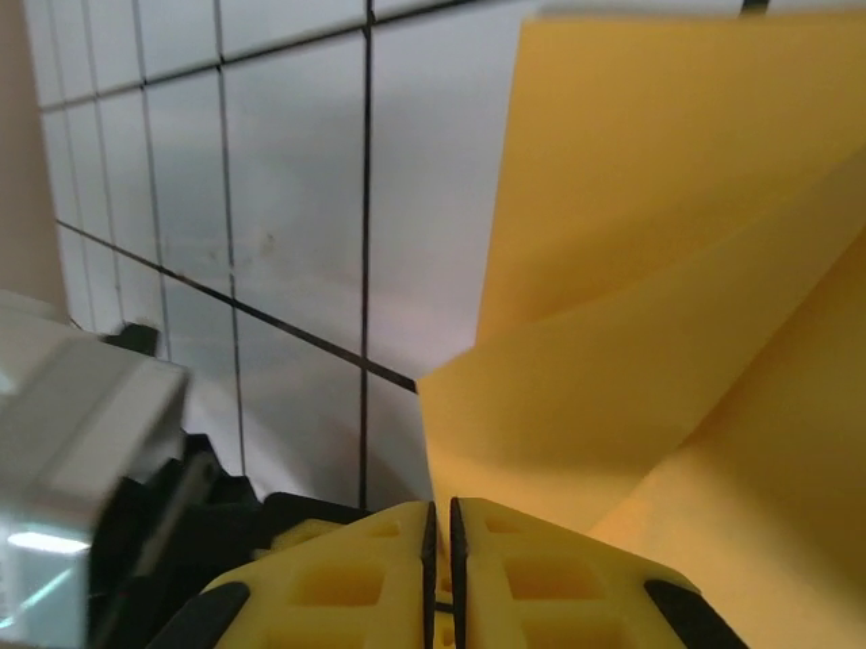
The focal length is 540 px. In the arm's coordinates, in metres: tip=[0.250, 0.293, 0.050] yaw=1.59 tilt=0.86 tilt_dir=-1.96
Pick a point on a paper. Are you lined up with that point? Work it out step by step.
Paper: at (677, 269)
Spot straight below the gripper: (553, 471)
Offset right in the picture ≈ 0.023 m
Offset up in the picture ≈ 0.044 m
Picture right, in the arm's axes = (cos(yaw), sin(yaw)) = (cos(1.59), sin(1.59)) = (-0.019, 1.000)
Picture up, in the arm's axes = (-sin(yaw), cos(yaw)) = (-1.000, -0.019)
Move = offset right × picture right + offset up × picture up = 0.023 × (-0.019, 1.000) + 0.044 × (-1.000, -0.019) = (-0.044, 0.022) m
New position = tip + move = (0.250, 0.293) + (-0.044, 0.022) = (0.206, 0.315) m
Length of the move = √((-0.044)² + 0.022²) = 0.049 m
Lined up (within 0.02 m)? 0.049 ≥ 0.02, so no
